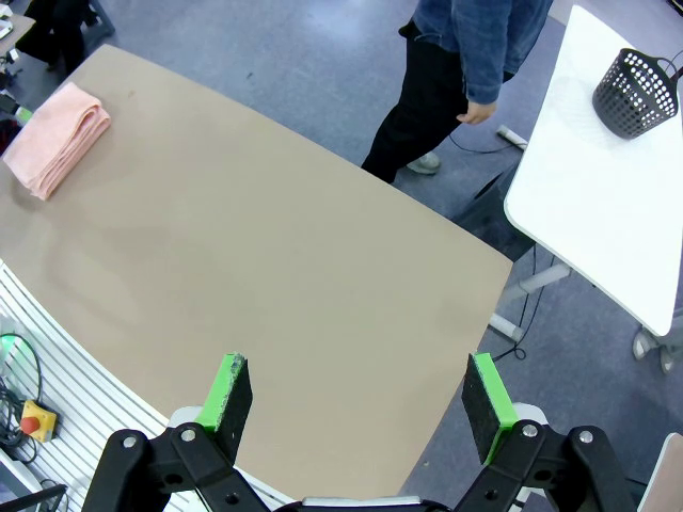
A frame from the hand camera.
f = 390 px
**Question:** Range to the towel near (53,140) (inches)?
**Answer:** 26.8in

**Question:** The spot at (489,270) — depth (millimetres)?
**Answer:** 733mm

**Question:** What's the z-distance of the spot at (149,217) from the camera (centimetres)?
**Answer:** 69.3cm

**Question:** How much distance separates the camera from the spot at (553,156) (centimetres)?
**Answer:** 83.7cm

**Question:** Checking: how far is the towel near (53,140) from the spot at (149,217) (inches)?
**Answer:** 13.5in

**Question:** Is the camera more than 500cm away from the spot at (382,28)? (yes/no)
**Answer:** No

